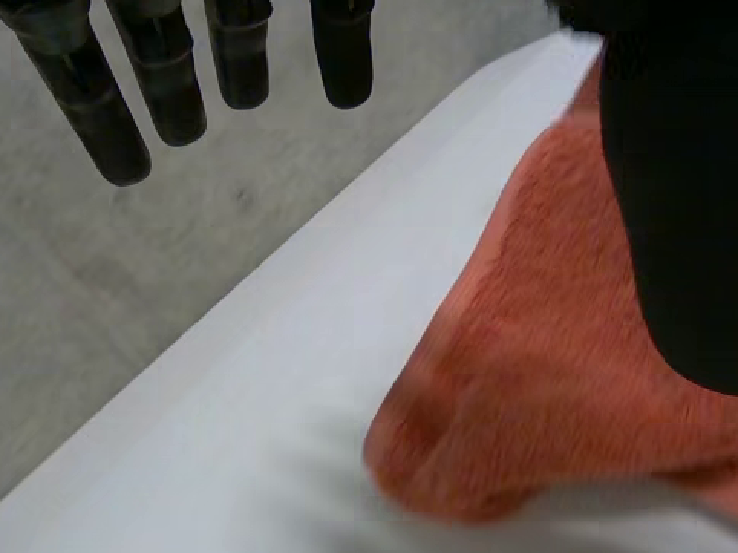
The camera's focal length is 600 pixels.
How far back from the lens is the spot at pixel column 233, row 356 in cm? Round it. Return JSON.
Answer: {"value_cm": 48}
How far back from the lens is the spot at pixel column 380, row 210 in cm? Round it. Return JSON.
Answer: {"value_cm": 58}
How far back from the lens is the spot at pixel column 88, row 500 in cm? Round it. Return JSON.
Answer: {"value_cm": 41}
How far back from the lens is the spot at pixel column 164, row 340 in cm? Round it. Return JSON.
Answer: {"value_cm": 64}
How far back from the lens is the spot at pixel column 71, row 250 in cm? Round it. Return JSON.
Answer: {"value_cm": 59}
